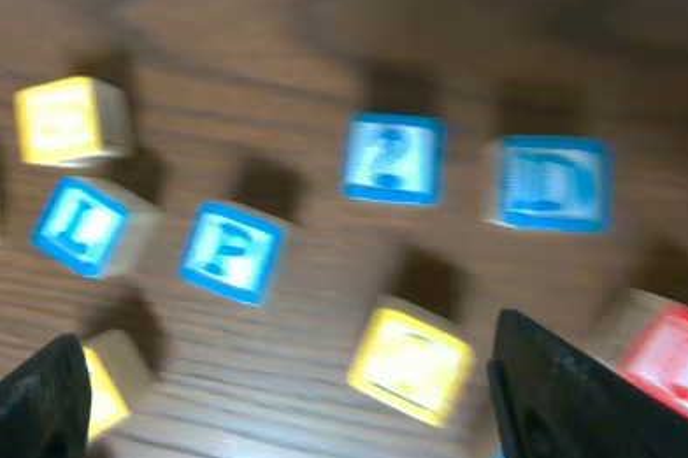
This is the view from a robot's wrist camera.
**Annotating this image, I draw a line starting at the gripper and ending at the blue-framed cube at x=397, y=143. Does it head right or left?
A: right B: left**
A

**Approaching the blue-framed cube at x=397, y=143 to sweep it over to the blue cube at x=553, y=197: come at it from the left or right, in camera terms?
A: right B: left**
B

